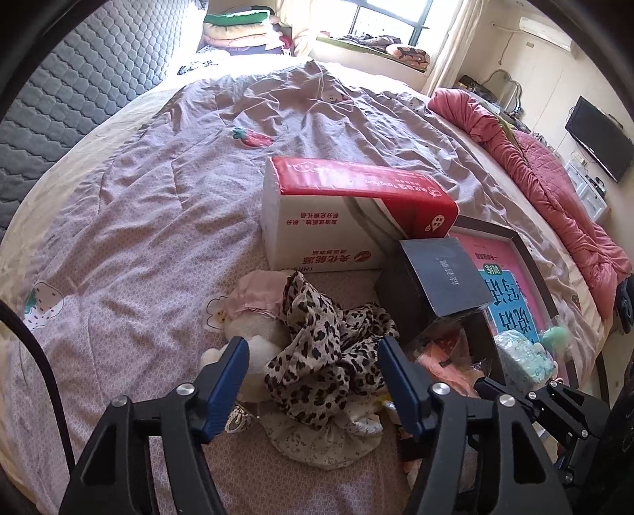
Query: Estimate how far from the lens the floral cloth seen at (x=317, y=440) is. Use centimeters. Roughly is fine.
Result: about 13 cm
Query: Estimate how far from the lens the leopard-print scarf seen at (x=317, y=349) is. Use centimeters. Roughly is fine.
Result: about 12 cm
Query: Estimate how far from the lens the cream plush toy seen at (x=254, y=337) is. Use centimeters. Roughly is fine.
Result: about 14 cm
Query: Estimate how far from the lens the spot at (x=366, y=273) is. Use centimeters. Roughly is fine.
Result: about 24 cm
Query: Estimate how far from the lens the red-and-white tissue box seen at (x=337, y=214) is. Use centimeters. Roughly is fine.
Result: about 17 cm
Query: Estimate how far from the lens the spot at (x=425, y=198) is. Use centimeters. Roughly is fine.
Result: about 19 cm
